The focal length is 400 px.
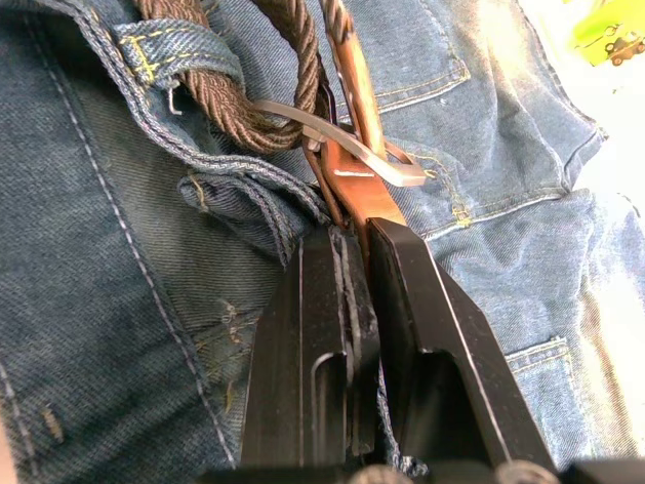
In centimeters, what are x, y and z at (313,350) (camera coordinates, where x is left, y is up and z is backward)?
(0.1, -1.6, -5.9)

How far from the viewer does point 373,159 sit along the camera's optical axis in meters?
0.09

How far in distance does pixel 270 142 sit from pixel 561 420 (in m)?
0.19

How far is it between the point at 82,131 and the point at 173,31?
34 mm

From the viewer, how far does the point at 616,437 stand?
22.1 centimetres

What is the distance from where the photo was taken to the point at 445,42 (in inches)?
9.25

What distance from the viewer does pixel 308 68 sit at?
103 millimetres

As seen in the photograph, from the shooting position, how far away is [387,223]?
89mm

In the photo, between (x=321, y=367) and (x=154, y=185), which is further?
(x=154, y=185)

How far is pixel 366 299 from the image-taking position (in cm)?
7.1

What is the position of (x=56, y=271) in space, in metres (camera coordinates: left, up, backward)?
(0.061, -0.007, -0.092)

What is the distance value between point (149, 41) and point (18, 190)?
0.153ft

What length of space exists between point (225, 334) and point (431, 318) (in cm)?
6.0

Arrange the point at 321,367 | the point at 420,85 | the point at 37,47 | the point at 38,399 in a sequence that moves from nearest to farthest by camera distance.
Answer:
the point at 321,367, the point at 38,399, the point at 37,47, the point at 420,85

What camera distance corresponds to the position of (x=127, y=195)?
0.345ft

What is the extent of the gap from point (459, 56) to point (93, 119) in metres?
0.21

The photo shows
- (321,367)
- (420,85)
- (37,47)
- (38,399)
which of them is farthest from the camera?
(420,85)

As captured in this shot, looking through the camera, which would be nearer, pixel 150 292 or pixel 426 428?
pixel 426 428

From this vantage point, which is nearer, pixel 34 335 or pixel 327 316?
pixel 327 316

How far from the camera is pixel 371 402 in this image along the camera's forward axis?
0.07 meters

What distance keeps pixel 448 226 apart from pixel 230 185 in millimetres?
111

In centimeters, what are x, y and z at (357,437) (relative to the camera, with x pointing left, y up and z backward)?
(-0.6, -3.3, -6.7)

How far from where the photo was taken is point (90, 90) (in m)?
0.11
